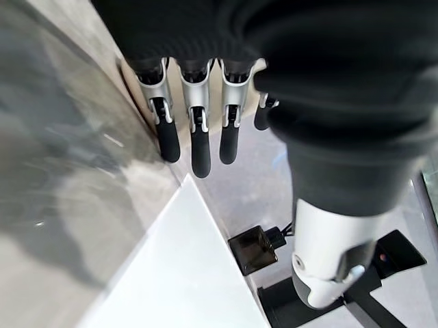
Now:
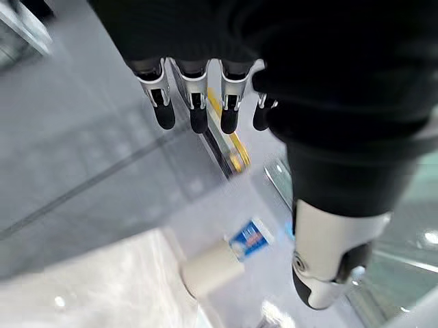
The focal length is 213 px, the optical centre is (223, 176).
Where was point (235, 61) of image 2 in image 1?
on the gripper
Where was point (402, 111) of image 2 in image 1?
on the gripper
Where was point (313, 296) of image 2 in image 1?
on the gripper
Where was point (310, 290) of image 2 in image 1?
on the gripper
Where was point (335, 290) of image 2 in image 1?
on the gripper
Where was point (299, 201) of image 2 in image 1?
on the gripper
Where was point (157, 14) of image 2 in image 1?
on the gripper
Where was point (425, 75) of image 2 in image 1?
on the gripper
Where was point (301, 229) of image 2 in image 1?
on the gripper
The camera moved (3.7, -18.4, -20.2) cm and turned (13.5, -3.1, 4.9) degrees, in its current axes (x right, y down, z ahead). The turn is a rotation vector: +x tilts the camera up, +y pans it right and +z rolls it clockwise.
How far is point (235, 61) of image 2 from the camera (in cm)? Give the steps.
Match in image 1: it moves with the camera, so can't triangulate
Depth: about 7.7 cm
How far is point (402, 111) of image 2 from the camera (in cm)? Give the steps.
Match in image 1: it moves with the camera, so can't triangulate
Depth: about 4.6 cm
